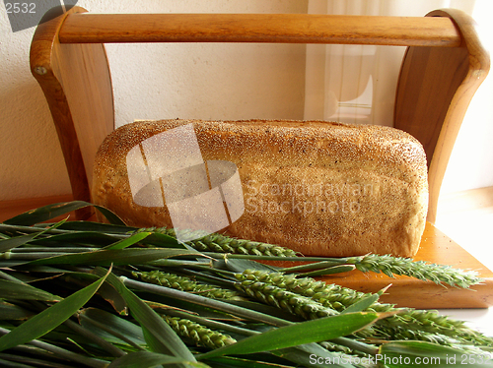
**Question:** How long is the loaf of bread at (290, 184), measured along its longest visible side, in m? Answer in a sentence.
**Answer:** The physical length of the loaf of bread at (290, 184) comes to roughly 0.32 meters.

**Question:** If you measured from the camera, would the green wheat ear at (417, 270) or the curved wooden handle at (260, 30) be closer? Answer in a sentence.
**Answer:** Looking at the green wheat ear at (417, 270) and the curved wooden handle at (260, 30), the camera sits closer to the green wheat ear.

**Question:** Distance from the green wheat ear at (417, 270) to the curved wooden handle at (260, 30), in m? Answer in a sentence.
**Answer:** The estimated distance from the green wheat ear at (417, 270) to the curved wooden handle at (260, 30) is 0.27 meters.

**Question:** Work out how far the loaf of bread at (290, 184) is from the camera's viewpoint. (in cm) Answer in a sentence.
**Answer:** The loaf of bread at (290, 184) has a depth from the camera of 43 centimeters.

